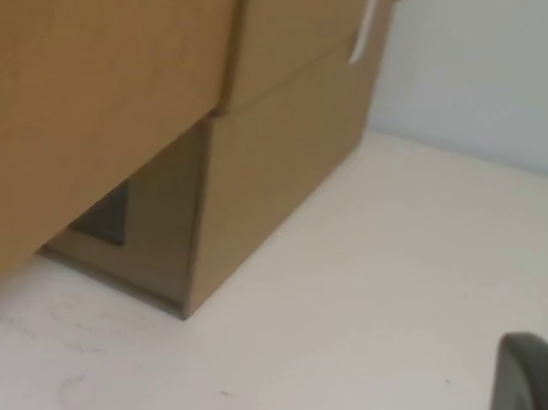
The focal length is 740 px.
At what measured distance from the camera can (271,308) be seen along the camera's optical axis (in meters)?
0.495

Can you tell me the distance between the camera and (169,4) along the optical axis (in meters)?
0.313

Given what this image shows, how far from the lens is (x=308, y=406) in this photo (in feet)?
1.375

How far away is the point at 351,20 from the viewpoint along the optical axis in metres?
0.556

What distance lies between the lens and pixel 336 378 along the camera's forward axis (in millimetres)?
444

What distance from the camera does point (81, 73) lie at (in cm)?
27.3

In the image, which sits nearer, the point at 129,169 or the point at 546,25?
the point at 129,169

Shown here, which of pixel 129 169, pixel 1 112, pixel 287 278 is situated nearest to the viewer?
pixel 1 112

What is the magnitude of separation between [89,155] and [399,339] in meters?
0.268

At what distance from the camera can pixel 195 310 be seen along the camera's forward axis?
477mm

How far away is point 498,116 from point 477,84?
0.129 ft

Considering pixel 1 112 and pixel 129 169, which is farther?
pixel 129 169

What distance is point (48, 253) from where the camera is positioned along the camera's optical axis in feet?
1.656

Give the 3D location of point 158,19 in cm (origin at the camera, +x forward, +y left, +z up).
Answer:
(30.8, 4.7, 7.6)

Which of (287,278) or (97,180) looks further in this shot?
(287,278)

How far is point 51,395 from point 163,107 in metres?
0.171

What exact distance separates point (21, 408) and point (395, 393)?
21.2 cm

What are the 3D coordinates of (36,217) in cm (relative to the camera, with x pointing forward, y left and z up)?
(28.1, 9.0, -0.5)

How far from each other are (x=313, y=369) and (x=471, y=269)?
0.192 meters

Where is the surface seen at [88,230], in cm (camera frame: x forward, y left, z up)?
(47.9, 12.0, -1.7)

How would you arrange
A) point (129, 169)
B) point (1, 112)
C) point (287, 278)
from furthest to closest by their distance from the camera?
point (287, 278)
point (129, 169)
point (1, 112)

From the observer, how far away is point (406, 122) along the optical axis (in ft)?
2.582

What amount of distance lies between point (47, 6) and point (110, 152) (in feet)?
0.264
